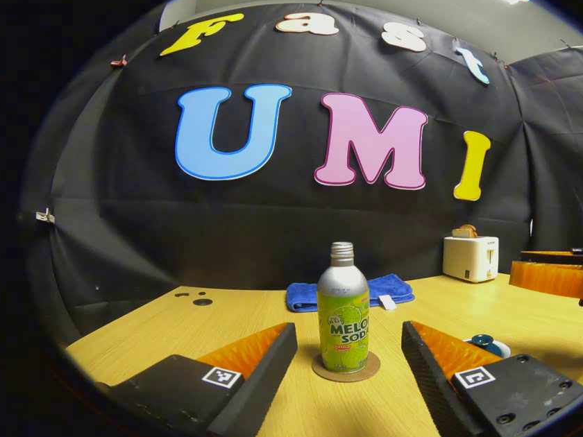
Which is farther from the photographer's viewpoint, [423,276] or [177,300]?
[423,276]

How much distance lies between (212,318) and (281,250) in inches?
10.99

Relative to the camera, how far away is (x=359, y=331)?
20.0 cm

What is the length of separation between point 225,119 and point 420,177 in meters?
0.590

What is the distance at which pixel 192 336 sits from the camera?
0.310 metres

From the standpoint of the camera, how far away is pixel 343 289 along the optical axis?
0.660ft

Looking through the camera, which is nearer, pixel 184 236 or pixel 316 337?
pixel 316 337

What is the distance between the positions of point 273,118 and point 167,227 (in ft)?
1.398

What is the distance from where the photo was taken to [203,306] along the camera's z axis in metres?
0.463

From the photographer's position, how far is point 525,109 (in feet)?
1.751

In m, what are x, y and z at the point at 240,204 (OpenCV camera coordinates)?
(-0.131, -0.040, 0.560)

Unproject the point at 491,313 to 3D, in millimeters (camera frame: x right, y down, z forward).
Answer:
(384, 225, 276)

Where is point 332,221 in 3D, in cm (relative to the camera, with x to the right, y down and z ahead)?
(11.0, 0.9, 59.4)

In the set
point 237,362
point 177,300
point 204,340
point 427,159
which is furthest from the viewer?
point 427,159

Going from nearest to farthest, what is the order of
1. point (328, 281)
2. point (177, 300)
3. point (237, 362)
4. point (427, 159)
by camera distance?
1. point (237, 362)
2. point (328, 281)
3. point (177, 300)
4. point (427, 159)

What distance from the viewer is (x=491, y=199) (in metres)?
0.631

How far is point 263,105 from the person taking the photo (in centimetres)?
50.8

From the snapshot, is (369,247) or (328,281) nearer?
(328,281)

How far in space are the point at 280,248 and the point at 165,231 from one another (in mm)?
336

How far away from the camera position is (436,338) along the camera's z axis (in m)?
0.088

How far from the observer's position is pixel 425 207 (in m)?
0.617

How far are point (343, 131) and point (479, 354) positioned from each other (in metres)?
0.590

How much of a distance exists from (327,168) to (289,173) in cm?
9.9
